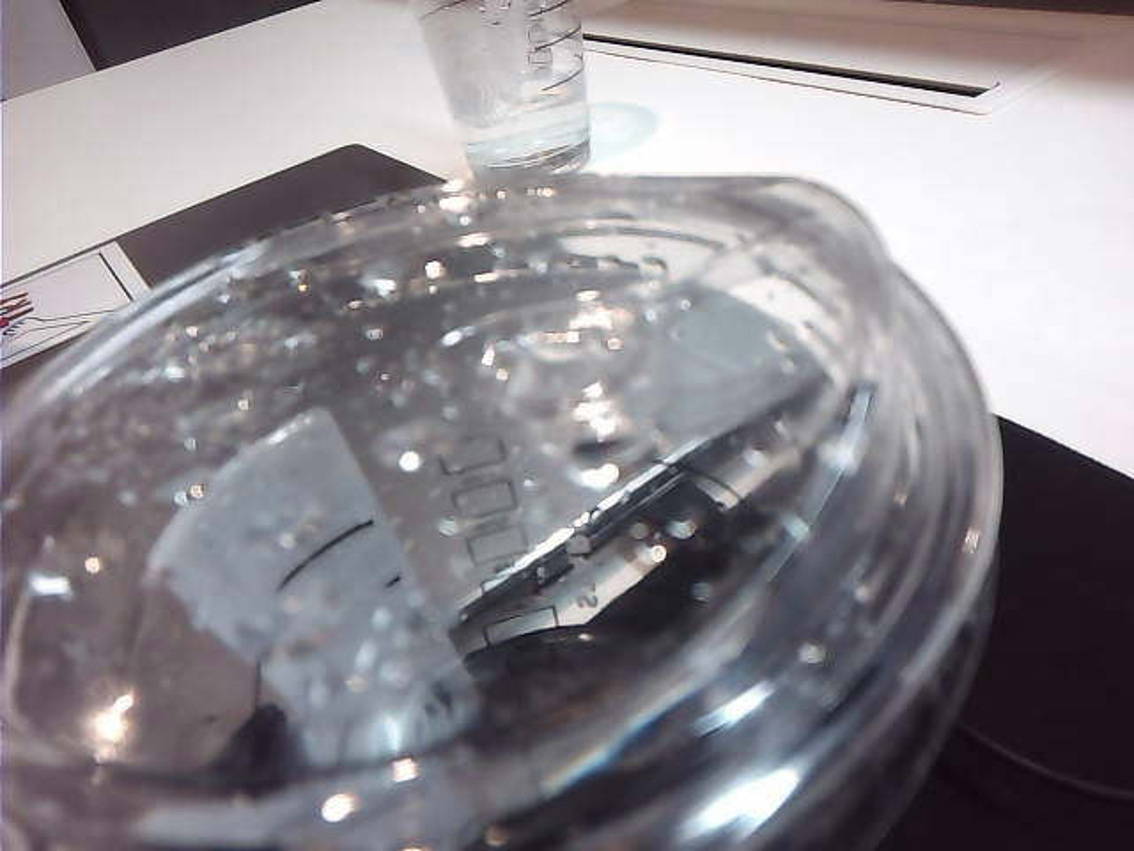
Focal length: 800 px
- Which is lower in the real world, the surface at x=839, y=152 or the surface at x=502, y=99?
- the surface at x=839, y=152
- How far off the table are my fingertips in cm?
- roughly 6.4 cm
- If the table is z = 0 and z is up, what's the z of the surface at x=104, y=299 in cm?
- roughly 1.9 cm
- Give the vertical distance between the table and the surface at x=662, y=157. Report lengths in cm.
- roughly 0.0 cm
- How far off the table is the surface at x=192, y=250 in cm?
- roughly 1.9 cm
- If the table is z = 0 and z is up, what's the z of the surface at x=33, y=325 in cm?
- roughly 1.9 cm
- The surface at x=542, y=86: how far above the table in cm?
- roughly 4.4 cm
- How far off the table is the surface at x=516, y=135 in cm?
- roughly 2.6 cm
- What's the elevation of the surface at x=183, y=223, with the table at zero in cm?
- roughly 1.9 cm
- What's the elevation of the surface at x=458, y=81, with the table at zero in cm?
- roughly 5.3 cm
